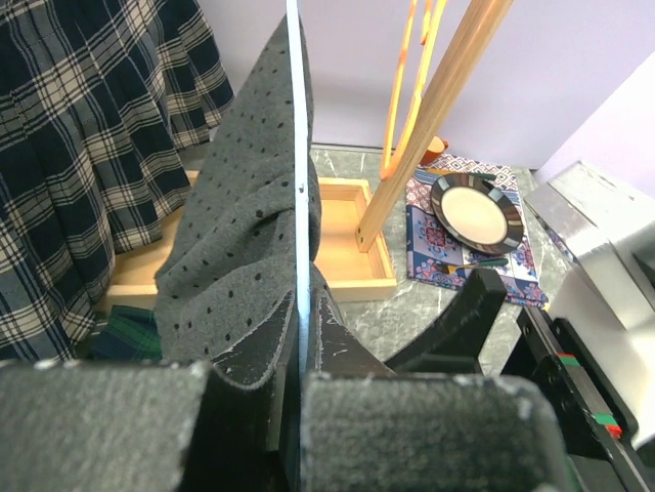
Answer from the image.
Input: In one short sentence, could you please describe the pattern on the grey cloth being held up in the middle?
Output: The grey cloth is covered in small dark spots.
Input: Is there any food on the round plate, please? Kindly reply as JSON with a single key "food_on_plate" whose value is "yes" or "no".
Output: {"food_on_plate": "no"}
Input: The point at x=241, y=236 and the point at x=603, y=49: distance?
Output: 36.1 in
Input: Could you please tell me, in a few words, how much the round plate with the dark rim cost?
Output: Can't tell from the photo.
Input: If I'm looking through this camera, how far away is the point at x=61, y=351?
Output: 16.2 in
